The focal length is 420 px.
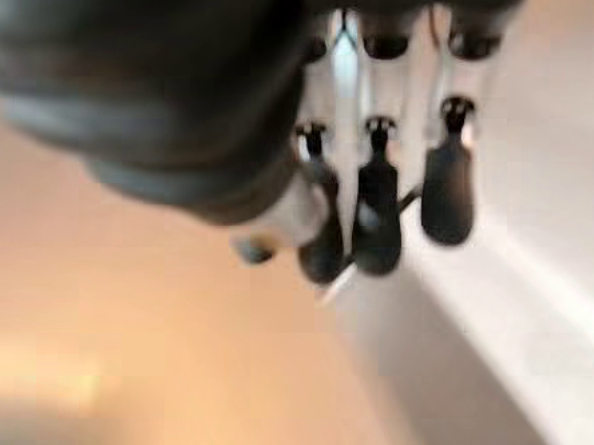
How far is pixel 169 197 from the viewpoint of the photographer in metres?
0.068

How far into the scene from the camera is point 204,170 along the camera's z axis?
8.1 centimetres

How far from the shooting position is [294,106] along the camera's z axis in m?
0.070

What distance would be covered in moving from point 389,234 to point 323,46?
6.9 cm

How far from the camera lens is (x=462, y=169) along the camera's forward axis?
123 millimetres

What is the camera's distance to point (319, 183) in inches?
6.52

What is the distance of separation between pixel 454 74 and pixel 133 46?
10.2 cm

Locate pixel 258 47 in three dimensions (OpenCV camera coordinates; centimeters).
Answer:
(-0.5, -2.2, 5.6)

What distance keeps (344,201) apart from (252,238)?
4.7 cm

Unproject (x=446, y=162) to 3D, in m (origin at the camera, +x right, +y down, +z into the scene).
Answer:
(0.043, -0.017, 0.122)

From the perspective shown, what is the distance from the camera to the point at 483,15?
0.083 m

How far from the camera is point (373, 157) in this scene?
165 mm

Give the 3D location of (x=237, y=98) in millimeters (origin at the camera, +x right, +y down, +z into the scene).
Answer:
(-8, -16, 57)

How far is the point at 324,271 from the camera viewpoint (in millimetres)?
158

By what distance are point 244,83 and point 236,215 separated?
0.099 feet

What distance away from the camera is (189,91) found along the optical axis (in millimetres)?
54

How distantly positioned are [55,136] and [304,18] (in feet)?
0.121

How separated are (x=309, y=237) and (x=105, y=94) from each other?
0.092m
